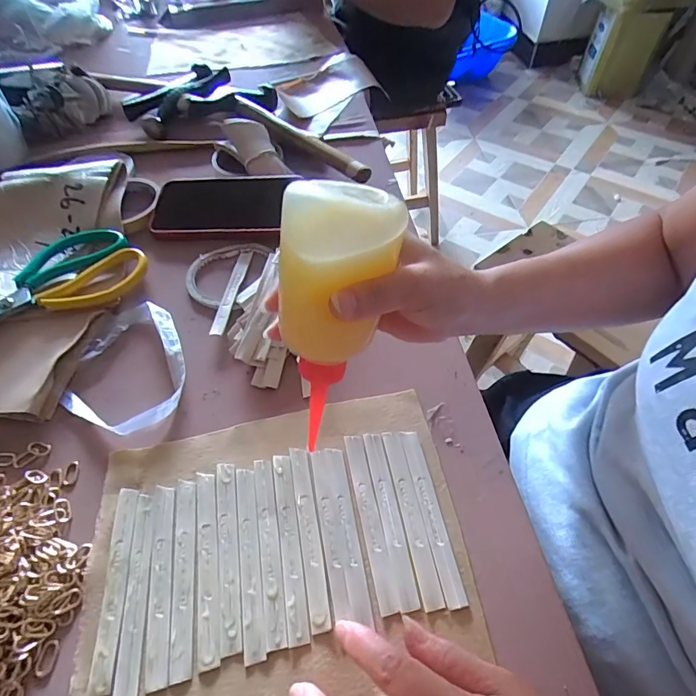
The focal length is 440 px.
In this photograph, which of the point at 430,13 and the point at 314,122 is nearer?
the point at 314,122

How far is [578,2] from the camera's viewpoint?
1.87m

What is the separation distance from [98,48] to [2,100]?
36.0cm

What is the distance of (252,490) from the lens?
1.007ft

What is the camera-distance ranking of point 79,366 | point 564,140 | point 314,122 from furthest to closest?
point 564,140 > point 314,122 > point 79,366

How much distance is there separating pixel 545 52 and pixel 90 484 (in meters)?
2.47

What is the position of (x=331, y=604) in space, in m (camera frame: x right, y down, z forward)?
(-0.010, 0.156, 0.265)

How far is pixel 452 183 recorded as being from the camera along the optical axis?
5.277 feet

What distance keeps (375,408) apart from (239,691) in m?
0.19

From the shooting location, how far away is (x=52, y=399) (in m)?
0.35

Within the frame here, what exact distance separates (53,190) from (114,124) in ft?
0.65

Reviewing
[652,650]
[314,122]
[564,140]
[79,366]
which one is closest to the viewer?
[652,650]

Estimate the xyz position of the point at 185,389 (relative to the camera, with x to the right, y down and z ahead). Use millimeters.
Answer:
(-134, 34, 357)

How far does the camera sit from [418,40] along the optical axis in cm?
90.8

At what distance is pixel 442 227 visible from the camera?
1.47 m

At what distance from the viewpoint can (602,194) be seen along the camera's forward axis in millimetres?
1531

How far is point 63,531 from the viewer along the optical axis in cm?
29.6

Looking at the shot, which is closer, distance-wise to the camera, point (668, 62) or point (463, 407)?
point (463, 407)

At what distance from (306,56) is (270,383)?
2.130 feet

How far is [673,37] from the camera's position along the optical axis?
1.73 meters

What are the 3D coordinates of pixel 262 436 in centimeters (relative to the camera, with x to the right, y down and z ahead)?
(-6.5, 6.8, 33.5)

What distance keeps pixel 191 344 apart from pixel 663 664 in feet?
1.26

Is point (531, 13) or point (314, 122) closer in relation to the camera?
point (314, 122)
